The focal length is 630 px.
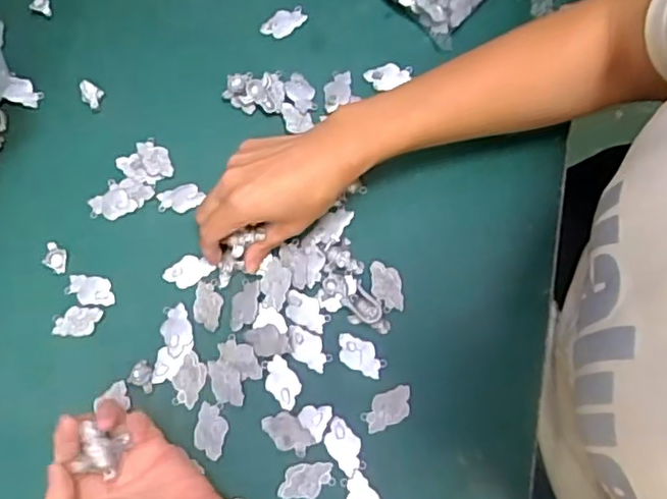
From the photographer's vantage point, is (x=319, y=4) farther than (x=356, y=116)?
Yes

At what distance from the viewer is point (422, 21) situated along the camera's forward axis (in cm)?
52.5

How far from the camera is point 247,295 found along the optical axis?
0.468m

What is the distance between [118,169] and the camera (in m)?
0.507

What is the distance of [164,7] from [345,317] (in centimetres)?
32.2

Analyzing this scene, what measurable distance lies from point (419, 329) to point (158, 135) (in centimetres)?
26.1

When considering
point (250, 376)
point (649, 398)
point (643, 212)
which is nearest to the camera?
point (649, 398)

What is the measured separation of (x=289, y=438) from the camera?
437 millimetres

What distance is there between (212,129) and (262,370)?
201 mm

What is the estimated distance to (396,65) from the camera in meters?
0.515

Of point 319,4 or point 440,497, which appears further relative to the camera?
point 319,4

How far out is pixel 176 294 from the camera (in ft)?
1.561

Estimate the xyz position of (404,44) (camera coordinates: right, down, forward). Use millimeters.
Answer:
(59, -170, 525)

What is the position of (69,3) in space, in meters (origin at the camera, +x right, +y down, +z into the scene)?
(-0.235, -0.219, 0.564)

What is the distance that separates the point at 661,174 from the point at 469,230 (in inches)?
7.51

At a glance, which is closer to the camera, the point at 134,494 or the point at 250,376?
the point at 134,494

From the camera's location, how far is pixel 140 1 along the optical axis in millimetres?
561

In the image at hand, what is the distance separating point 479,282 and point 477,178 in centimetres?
8.2

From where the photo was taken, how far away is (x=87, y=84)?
0.526m

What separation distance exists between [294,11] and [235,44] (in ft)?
0.189

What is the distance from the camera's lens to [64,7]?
0.561 m

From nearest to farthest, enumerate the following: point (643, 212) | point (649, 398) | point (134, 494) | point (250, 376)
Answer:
1. point (649, 398)
2. point (643, 212)
3. point (134, 494)
4. point (250, 376)

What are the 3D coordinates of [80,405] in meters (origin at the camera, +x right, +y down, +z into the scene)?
(-0.182, 0.113, 0.456)
